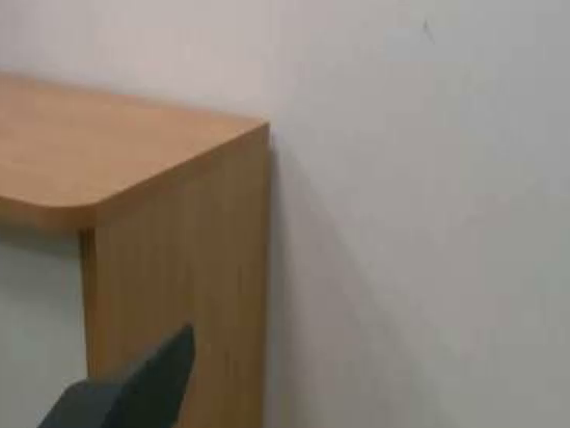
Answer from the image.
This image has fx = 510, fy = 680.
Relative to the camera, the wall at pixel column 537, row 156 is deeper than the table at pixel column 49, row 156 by 11.4 centimetres.
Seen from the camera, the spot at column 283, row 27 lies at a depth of 62.3 centimetres.
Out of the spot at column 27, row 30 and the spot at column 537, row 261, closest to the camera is the spot at column 537, row 261.
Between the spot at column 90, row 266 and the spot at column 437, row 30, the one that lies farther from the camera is the spot at column 437, row 30.
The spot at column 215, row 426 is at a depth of 56.3 centimetres.
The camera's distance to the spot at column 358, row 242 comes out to 63.8 centimetres.
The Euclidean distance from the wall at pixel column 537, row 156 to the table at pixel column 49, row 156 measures 48.2 centimetres.
